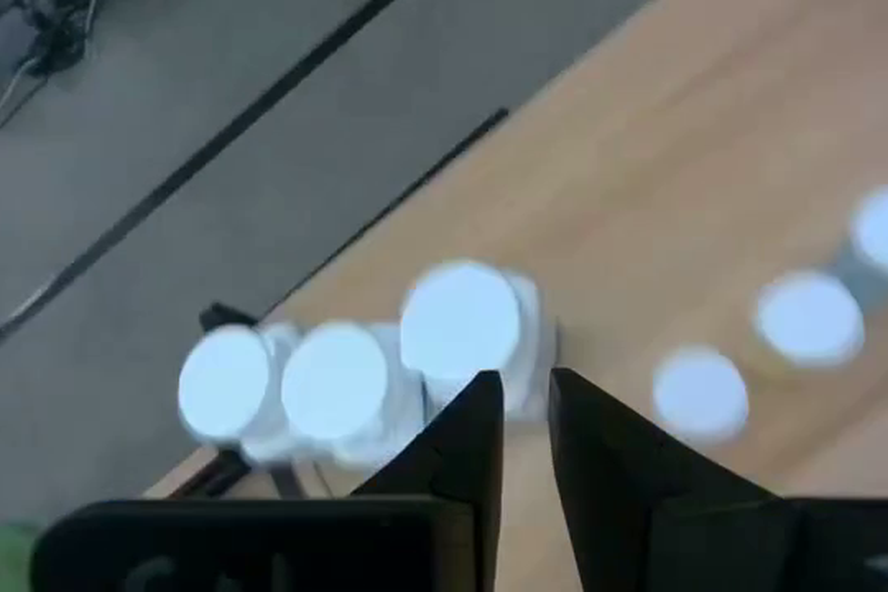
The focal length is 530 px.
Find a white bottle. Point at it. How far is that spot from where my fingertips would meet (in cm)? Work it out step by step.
Where the fingertips would meet: pixel (523, 395), depth ~ 11.0 cm
White bottle: pixel (229, 402), depth ~ 17.7 cm
Forward = object depth - fingertip depth = 17.7 - 11.0 = 6.7 cm
Right of the fingertips ~ -9.2 cm
Down from the fingertips ~ 1.4 cm
Distance = sqrt(forward**2 + right**2 + down**2) = sqrt(6.7**2 + (-9.2)**2 + 1.4**2) = 11.5 cm
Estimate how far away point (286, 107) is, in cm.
159.4
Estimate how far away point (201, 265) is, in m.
1.522
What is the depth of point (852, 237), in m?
0.158
